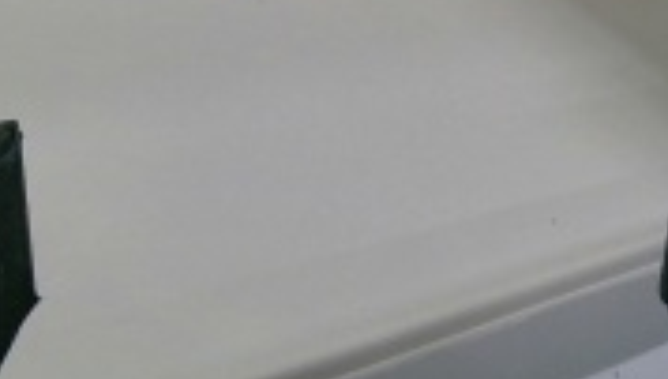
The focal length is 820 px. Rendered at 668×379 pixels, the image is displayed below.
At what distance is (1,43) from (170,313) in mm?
100

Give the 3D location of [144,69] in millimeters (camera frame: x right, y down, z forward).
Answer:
(-53, -33, 221)

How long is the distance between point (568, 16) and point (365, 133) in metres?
0.12

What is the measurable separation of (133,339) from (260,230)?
43 mm

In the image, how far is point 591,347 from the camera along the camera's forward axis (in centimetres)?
17.9

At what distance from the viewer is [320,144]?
0.22 m

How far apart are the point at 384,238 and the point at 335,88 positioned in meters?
0.06

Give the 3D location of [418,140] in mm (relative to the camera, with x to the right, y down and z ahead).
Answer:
(23, -14, 229)

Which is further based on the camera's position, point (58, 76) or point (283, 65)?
point (283, 65)

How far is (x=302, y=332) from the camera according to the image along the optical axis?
0.17 metres

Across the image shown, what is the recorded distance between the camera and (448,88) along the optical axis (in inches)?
9.94

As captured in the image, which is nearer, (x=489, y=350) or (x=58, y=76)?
(x=489, y=350)

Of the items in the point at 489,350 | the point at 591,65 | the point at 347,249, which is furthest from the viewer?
the point at 591,65

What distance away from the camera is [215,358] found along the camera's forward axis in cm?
15.9

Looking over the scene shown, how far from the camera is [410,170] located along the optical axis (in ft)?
0.72

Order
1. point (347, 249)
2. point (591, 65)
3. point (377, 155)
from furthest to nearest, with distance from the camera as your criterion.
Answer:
1. point (591, 65)
2. point (377, 155)
3. point (347, 249)

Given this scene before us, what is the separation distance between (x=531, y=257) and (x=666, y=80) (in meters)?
0.11

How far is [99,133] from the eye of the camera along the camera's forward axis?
0.646ft

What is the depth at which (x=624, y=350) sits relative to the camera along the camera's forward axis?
18.8 cm

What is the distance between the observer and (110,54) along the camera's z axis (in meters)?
0.22

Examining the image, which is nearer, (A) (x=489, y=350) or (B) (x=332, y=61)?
(A) (x=489, y=350)

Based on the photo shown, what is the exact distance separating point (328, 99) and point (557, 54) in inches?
3.75

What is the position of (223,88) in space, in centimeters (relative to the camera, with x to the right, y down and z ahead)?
(-3.1, -2.8, 22.4)
